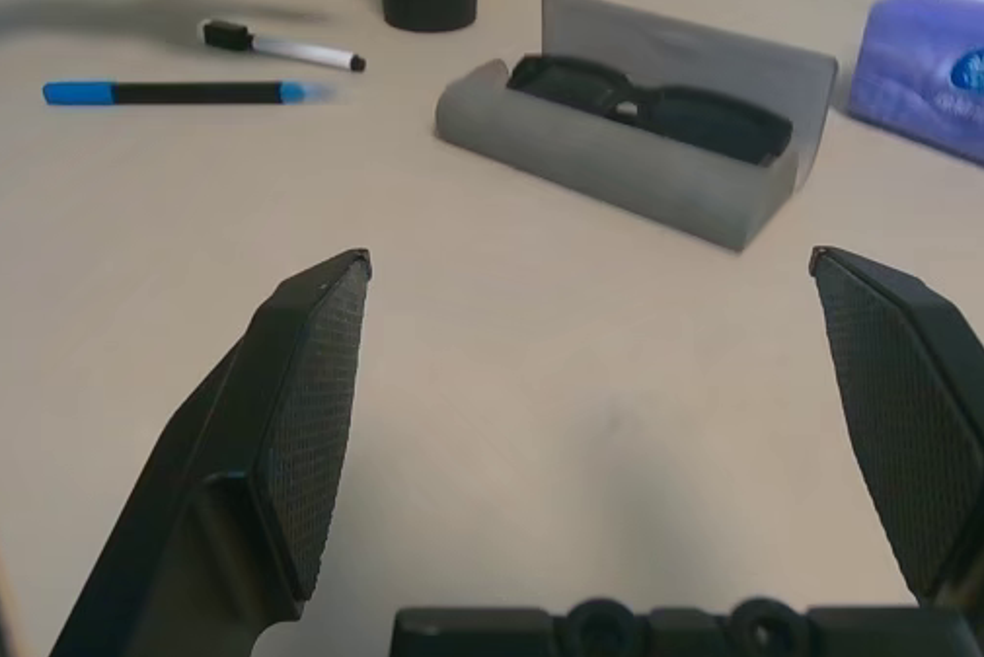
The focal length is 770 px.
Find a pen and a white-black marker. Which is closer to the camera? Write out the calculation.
Pen: at (61, 92), depth ≈ 39.2 cm
White-black marker: at (230, 36), depth ≈ 45.7 cm
Compare the depths: 39.2 < 45.7
Closer: pen
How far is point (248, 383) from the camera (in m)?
0.09
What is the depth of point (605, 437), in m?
0.23
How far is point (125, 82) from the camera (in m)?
0.42
